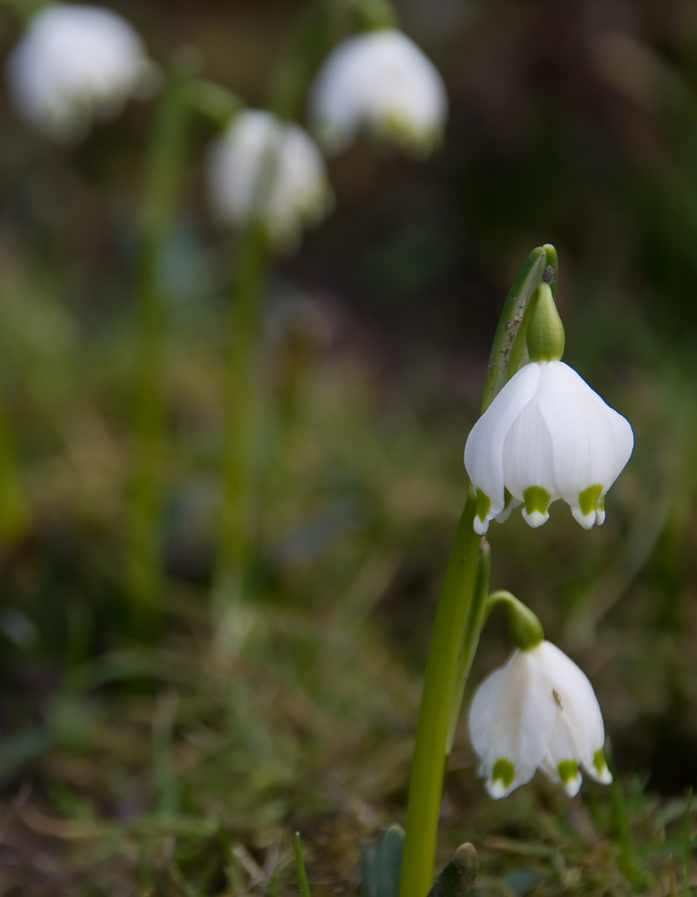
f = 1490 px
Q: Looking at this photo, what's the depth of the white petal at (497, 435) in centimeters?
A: approximately 16.9 cm
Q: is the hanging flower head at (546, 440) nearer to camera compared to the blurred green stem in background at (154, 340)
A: yep
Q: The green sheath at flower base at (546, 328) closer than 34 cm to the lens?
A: yep
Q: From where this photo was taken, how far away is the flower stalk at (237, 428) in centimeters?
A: approximately 30.6 cm
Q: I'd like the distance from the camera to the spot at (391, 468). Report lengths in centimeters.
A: approximately 37.9 cm
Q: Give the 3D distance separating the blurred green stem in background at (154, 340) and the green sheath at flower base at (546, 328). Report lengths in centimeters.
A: approximately 14.0 cm
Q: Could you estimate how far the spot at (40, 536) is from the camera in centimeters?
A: approximately 33.7 cm
